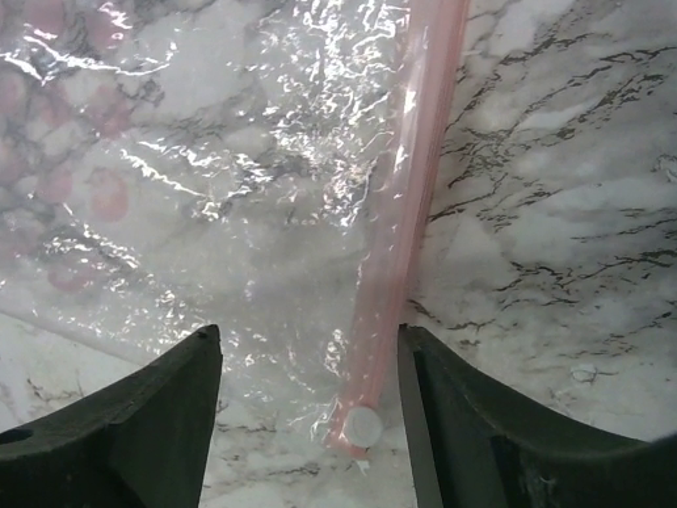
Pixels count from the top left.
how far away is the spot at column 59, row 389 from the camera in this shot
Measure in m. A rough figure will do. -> 0.31
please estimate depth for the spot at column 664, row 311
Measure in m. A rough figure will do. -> 0.15
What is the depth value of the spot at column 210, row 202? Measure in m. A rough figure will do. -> 0.23
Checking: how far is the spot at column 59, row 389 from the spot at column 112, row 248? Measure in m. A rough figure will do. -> 0.12
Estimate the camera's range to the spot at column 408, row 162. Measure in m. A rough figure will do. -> 0.18
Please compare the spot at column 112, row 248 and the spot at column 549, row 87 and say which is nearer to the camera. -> spot at column 549, row 87
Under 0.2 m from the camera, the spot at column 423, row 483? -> yes
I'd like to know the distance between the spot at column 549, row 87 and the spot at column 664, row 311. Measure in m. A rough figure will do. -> 0.08
